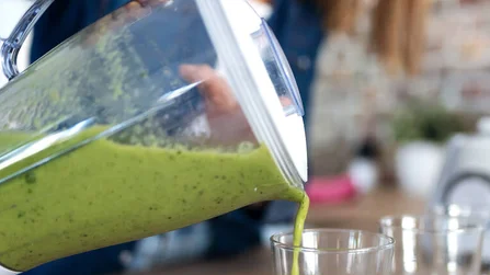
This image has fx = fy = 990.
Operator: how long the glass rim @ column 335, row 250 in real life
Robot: Around 0.09 m.
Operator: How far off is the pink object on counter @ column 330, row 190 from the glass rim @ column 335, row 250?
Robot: Around 0.82 m.
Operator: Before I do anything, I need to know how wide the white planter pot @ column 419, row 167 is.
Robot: Around 0.10 m.
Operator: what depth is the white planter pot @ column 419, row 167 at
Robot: Around 1.73 m.
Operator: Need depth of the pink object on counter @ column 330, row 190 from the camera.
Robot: Around 1.50 m.
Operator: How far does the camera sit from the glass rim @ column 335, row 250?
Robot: Around 0.68 m.
